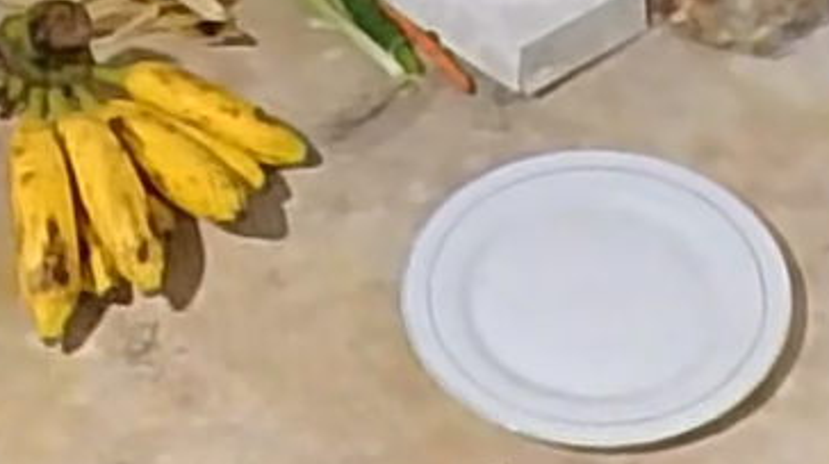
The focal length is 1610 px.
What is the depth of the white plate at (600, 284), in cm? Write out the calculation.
Edge pixels: (401, 301), (798, 303)
True size ≈ 23.8 cm
Apparent size = √((798 - 401)² + (303 - 301)²) = 397 px
Depth = focal length · true size / apparent size = 1610 · 23.8 / 397 = 96.5 cm
